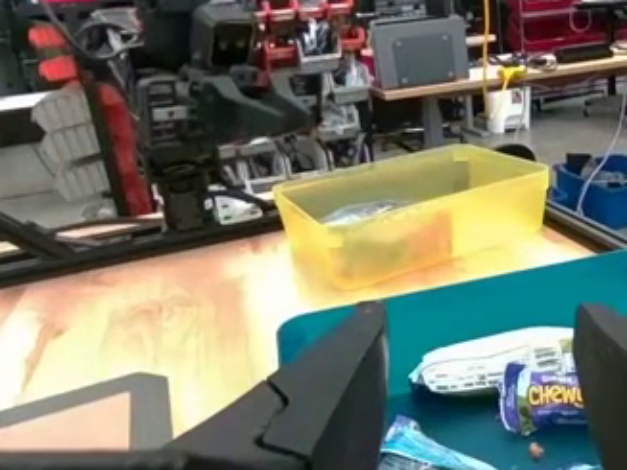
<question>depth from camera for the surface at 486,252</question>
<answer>around 61.8 cm</answer>
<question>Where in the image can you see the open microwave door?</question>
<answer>can't see any open microwave door</answer>
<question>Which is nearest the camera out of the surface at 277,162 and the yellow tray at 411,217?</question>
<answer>the yellow tray at 411,217</answer>
